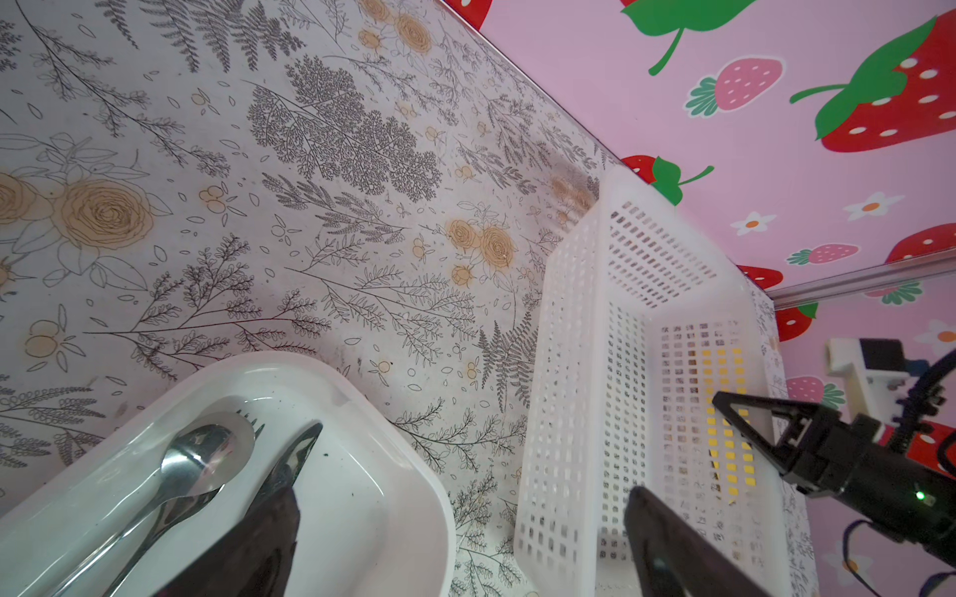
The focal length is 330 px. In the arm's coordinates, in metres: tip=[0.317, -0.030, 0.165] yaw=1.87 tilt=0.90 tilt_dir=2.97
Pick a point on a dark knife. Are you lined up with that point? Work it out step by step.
Dark knife: at (290, 463)
Going straight down, the gripper lands at: (341, 462)
Gap right in the image: about -0.031 m
Gap up in the image: about 0.001 m
Image right, in the arm's axes = (cos(yaw), sin(yaw)) = (cos(1.87), sin(1.87)) = (-0.295, 0.956)
Image up, in the arm's axes = (-sin(yaw), cos(yaw)) = (-0.956, -0.295)
Move = gap right * image right + gap up * image up = -0.031 * (-0.295, 0.956) + 0.001 * (-0.956, -0.295) = (0.008, -0.030) m
New position = tip + move = (0.317, -0.030) + (0.008, -0.030) = (0.325, -0.060) m
Distance to move = sqrt(0.008^2 + (-0.030)^2) = 0.031 m
Lined up (within 0.02 m)? 0.031 >= 0.02, so no
